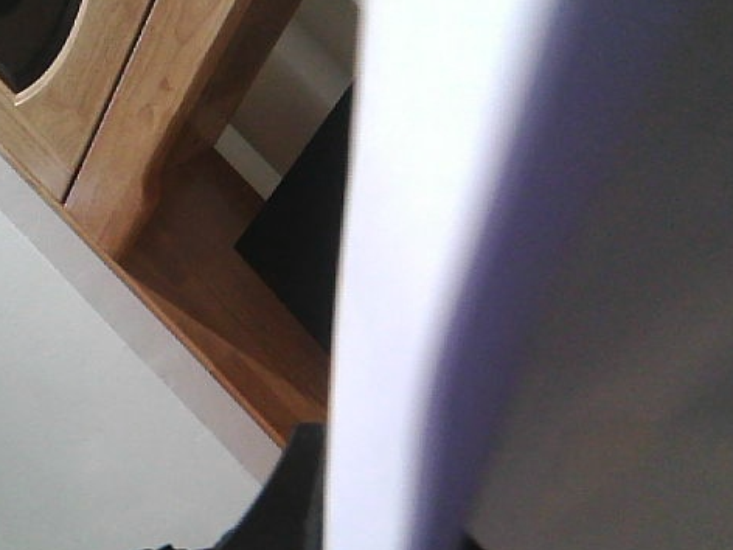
Input: Guess how far point (345, 511) is from the lens. (in meters)
Output: I'd estimate 0.073 m.
Input: In three-dimensional space, how far apart are point (154, 510) and point (409, 271) (meters)?
Output: That's roughly 1.025 m.
Input: point (41, 527) vs point (409, 271), which is further away
Output: Point (41, 527) is deeper.
Input: Quick one: depth of point (154, 510) (meters)?
Output: I'd estimate 1.008 m.
Input: What's the camera depth reading for point (376, 337) (meters)?
Output: I'd say 0.075 m.
Input: Checking: how far is point (729, 202) from my camera right now (meters)?
Output: 0.150 m or so.
Input: Estimate how far point (41, 527) lies from point (345, 511) in the physical scene. (in meters)
Output: I'd say 1.092 m.
